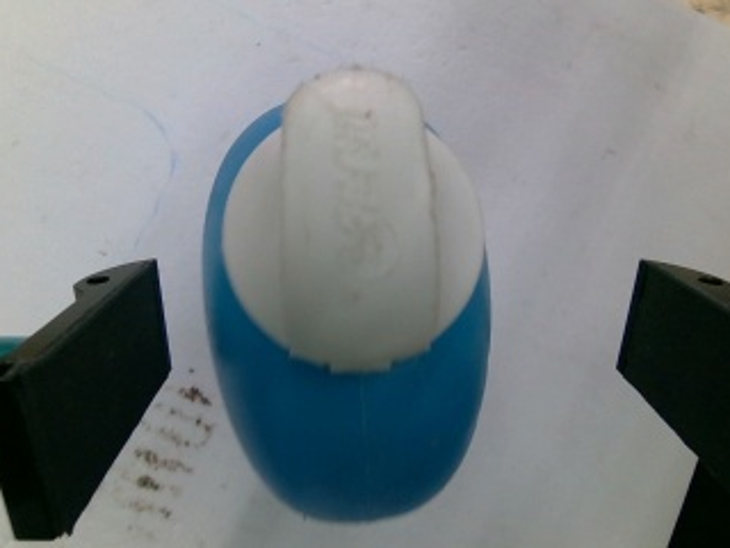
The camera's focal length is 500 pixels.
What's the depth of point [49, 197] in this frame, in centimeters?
It's 24.6 centimeters away.
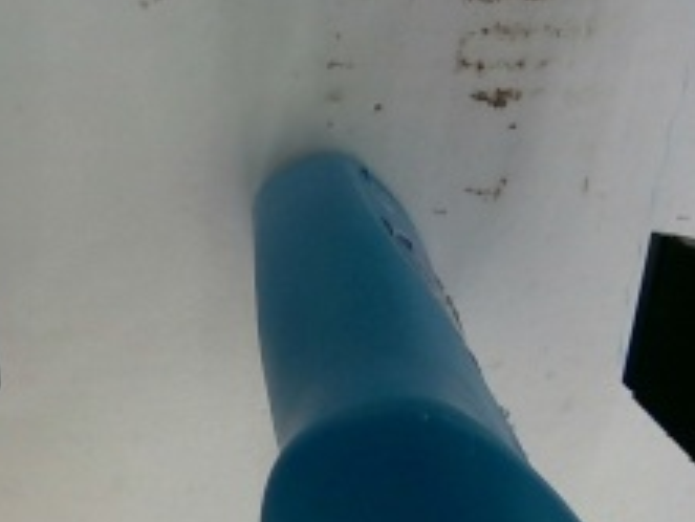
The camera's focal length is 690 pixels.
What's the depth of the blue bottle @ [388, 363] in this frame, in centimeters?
It's 12.4 centimeters away.
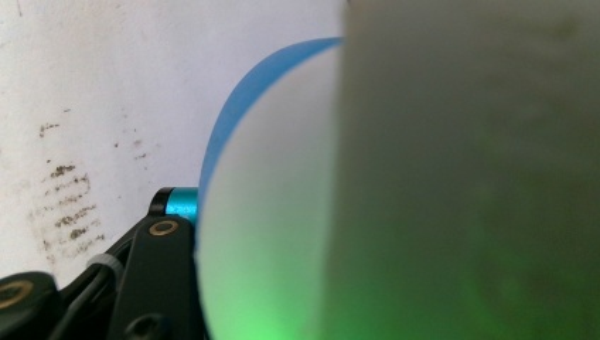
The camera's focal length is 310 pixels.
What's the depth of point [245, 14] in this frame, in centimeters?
It's 23.5 centimeters away.
